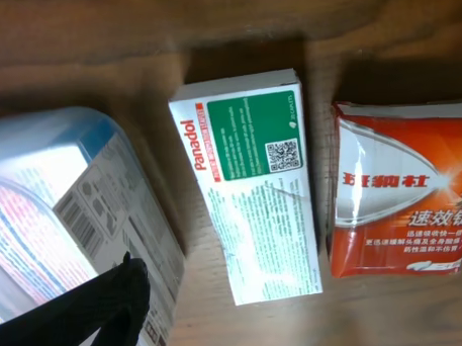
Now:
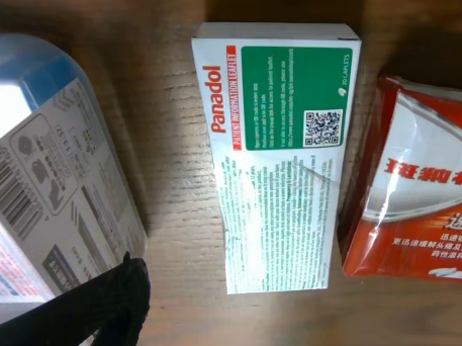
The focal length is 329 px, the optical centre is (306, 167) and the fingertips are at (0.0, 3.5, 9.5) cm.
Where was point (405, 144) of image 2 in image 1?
[354, 159]
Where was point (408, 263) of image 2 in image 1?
[385, 261]
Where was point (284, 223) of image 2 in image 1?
[269, 237]
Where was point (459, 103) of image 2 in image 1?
[391, 119]
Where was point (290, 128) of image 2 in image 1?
[257, 159]
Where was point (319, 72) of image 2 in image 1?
[271, 112]
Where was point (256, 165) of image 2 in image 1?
[235, 192]
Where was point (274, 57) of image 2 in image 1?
[233, 106]
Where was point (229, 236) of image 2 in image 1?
[227, 253]
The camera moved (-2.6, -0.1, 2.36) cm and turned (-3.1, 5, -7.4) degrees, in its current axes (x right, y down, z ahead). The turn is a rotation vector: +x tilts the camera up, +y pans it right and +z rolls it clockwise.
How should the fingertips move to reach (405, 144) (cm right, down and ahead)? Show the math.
Match in image 1: (354, 159)
Lens distortion: small
Corrected for the turn = (354, 159) rotated by (3.1, -5, 7.4) degrees = (327, 146)
Shift in x = 327 - 405 = -78 px
Pixels from centre = 327 - 306 = 21 px
Depth = (focal length * move right - pixels from centre * move ahead) / shift = (329 * (-2.6) - 21 * 2.36) / (-78) = (-855.4 - 49.56) / (-78) = -904.96 / (-78) = 11.6 cm
Right of the camera = (x - centre x) * depth / focal length = (405 - 306) * 11.6 / 329 = 3.5 cm
Down from the camera = (y - centre y) * depth / focal length = (144 - 167) * 11.6 / 329 = -0.8 cm
From the fingertips = (right, down, depth) - fingertips = (3.5, -0.8, 11.6) - (0.0, 3.5, 9.5) = (3.5, -4.3, 2.1) cm
Between the fingers? no
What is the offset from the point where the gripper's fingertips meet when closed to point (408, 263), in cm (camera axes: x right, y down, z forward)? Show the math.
Match in image 1: (385, 261)
Lens distortion: small
Corrected for the turn = (385, 261) rotated by (3.1, -5, 7.4) degrees = (343, 248)
Shift in x = 343 - 408 = -65 px
Pixels from centre = 343 - 306 = 37 px
Depth = (focal length * move right - pixels from centre * move ahead) / shift = (329 * (-2.6) - 37 * 2.36) / (-65) = (-855.4 - 87.32) / (-65) = -942.72 / (-65) = 14.5 cm
Right of the camera = (x - centre x) * depth / focal length = (408 - 306) * 14.5 / 329 = 4.5 cm
Down from the camera = (y - centre y) * depth / focal length = (263 - 167) * 14.5 / 329 = 4.2 cm
From the fingertips = (right, down, depth) - fingertips = (4.5, 4.2, 14.5) - (0.0, 3.5, 9.5) = (4.5, 0.7, 5.0) cm
Between the fingers? no
